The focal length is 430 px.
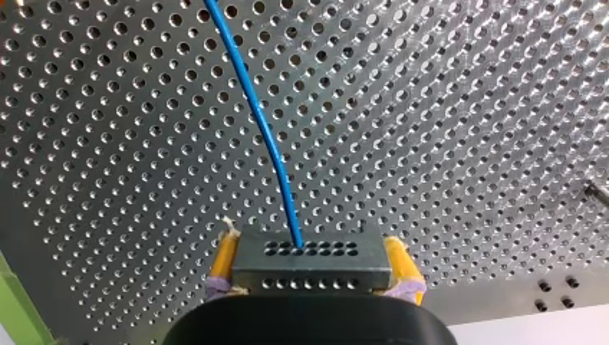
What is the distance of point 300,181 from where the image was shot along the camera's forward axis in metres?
0.382

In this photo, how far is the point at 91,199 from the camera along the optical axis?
0.380m

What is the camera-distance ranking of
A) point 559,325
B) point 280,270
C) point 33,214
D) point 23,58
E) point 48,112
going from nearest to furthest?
point 280,270 < point 23,58 < point 48,112 < point 33,214 < point 559,325

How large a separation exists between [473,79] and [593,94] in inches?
4.12

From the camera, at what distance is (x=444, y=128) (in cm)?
36.3

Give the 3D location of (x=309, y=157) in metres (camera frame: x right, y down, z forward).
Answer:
(0.003, -0.023, 0.372)

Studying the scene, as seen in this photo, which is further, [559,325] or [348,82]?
[559,325]

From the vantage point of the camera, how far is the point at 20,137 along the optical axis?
0.351 meters

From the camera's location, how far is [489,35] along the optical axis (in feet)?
1.070

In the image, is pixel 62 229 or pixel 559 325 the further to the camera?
pixel 559 325

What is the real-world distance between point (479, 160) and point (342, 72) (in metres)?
0.147

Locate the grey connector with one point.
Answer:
(315, 281)

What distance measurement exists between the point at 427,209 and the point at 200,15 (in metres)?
0.255

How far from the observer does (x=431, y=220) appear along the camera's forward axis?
411 mm

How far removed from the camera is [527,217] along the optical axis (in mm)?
419

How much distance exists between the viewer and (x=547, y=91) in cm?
35.2

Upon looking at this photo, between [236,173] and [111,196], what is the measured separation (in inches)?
4.39

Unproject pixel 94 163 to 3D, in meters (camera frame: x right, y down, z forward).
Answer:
(-0.179, -0.018, 0.367)
